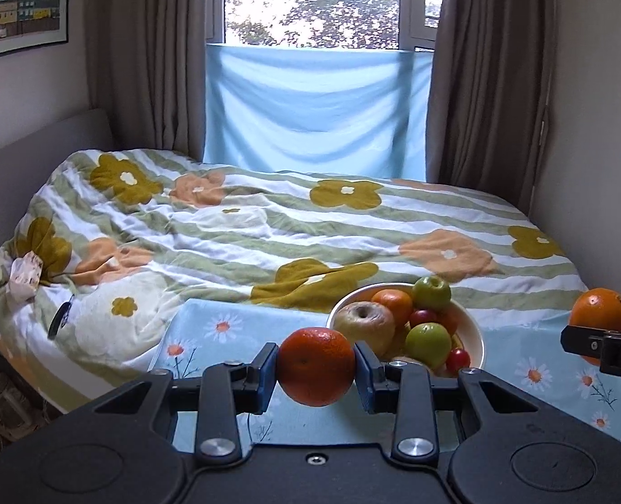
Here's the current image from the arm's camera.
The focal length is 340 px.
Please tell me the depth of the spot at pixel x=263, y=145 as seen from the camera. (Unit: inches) about 65.4 inches
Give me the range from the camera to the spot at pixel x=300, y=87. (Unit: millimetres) about 1500 millimetres
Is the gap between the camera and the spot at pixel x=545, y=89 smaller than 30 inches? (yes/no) no
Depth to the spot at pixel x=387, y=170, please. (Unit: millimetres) about 1659 millimetres
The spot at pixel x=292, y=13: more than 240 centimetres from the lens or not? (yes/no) no
